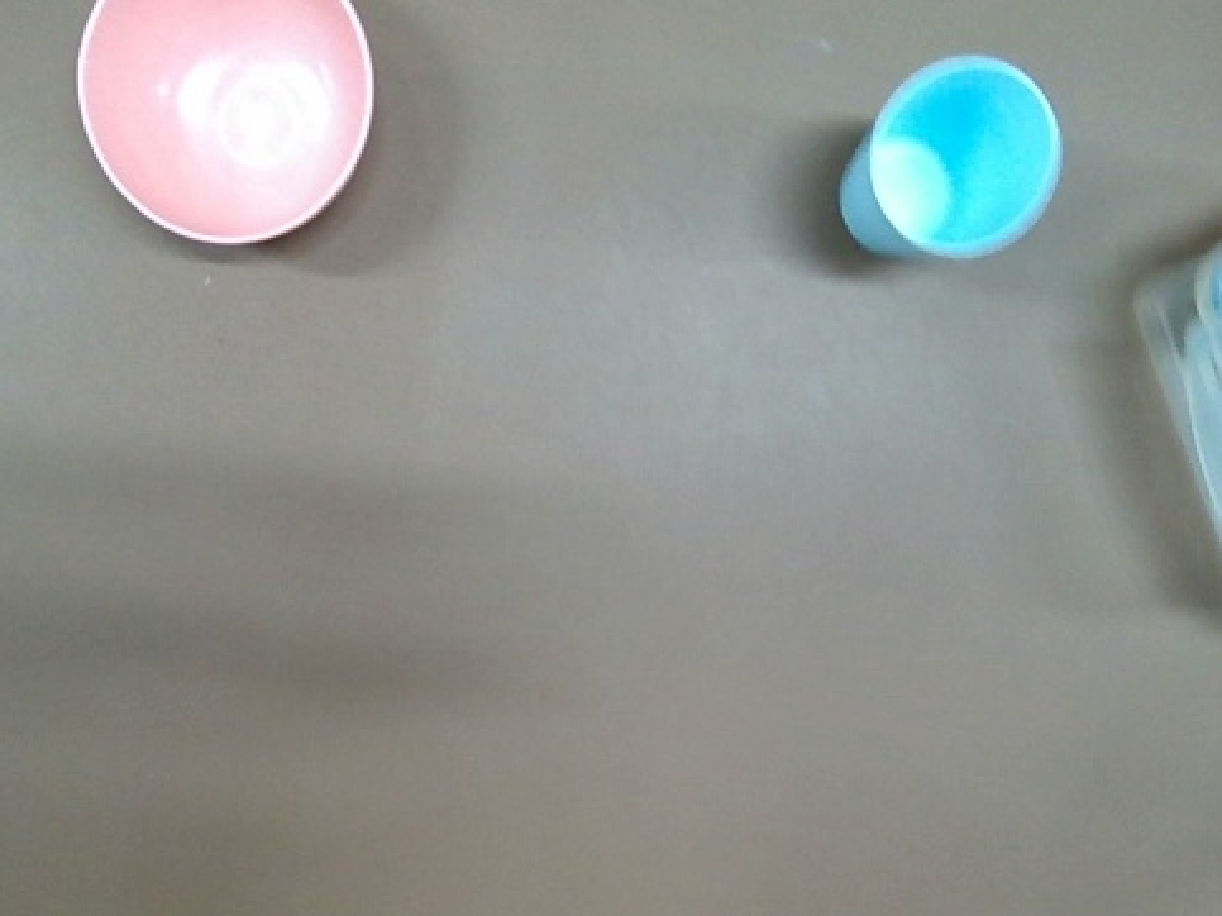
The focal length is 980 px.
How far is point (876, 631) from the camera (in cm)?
52.6
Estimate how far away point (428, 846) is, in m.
0.563
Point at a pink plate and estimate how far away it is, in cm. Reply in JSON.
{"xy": [226, 94], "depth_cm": 47.8}
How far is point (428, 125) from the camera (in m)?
0.488
